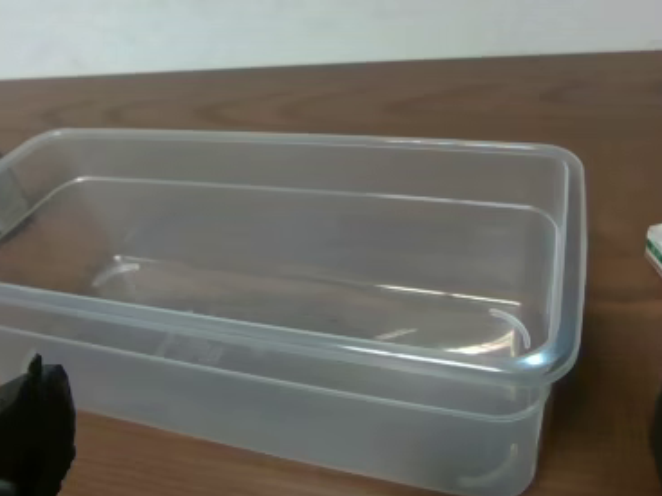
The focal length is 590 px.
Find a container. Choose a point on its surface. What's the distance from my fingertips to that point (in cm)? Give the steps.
Where the fingertips would meet: at (359, 418), depth ≈ 9.5 cm
Container: at (296, 296), depth ≈ 35.0 cm
Ahead = object depth − fingertip depth = 35.0 − 9.5 = 25.5 cm
Right of the fingertips ≈ -3.8 cm
Down from the fingertips ≈ 2.1 cm
Total distance = √(ahead² + right² + down²) = √(25.5² + (-3.8)² + 2.1²) = 25.9 cm
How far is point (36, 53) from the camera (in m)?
0.720
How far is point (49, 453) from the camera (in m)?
0.089
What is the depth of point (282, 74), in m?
0.628
